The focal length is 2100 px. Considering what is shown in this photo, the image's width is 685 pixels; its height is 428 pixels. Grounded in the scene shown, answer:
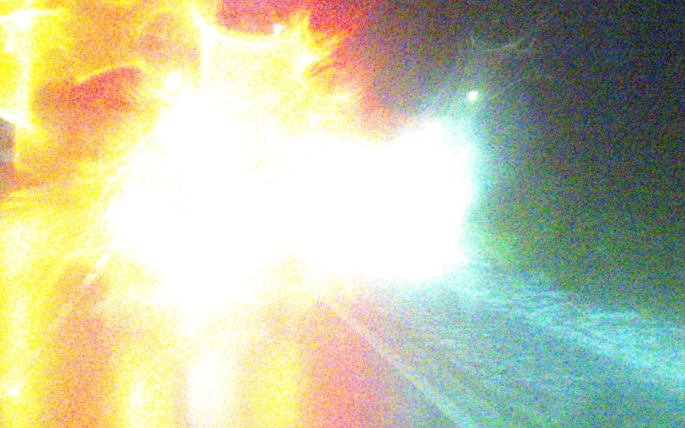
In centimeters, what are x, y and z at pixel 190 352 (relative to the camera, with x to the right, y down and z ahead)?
(-144, 130, 1987)

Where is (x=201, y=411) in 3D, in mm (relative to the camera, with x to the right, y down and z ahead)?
(-1330, 1856, 19867)

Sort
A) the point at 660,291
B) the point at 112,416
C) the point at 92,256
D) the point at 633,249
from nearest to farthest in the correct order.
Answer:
the point at 112,416, the point at 92,256, the point at 660,291, the point at 633,249

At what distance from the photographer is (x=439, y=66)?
3167 centimetres

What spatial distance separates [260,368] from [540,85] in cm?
1280

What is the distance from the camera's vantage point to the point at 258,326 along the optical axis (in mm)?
19842

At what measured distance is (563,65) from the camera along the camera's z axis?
3163cm

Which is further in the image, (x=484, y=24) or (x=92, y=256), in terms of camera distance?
(x=484, y=24)

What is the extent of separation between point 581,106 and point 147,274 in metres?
13.2

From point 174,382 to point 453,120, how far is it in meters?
12.7

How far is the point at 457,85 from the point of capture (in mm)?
31703

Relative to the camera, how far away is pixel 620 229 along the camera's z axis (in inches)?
1067

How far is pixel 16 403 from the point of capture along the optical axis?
1385 centimetres

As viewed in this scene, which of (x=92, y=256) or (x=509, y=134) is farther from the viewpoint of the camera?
(x=509, y=134)

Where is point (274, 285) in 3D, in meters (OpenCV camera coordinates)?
(-0.64, 0.68, 19.92)

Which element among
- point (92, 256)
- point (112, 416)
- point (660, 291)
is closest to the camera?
point (112, 416)

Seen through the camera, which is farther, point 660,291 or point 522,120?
point 522,120

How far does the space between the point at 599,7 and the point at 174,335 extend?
21.5 metres

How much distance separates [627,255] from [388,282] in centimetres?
702

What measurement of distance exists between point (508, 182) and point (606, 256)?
4906 mm

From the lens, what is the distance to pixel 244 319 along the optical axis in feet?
65.3

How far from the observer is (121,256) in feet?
65.1

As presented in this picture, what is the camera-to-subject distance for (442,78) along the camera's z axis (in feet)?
104
